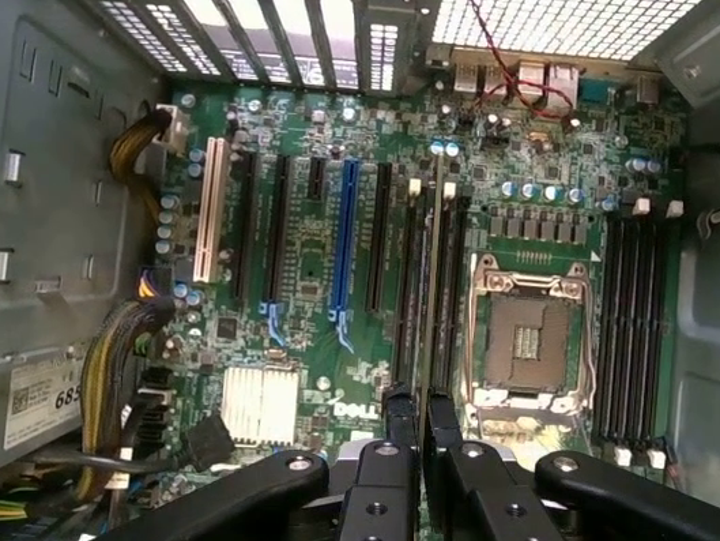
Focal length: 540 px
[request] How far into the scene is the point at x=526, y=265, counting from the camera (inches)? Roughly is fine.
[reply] 13
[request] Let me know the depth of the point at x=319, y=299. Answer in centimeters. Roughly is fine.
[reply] 33
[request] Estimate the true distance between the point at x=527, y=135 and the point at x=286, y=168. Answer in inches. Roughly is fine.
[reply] 6
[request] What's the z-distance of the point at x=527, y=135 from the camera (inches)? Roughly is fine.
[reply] 13
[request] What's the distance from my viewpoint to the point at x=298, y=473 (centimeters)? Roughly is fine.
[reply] 10
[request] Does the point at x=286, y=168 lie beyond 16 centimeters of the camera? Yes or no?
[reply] Yes.
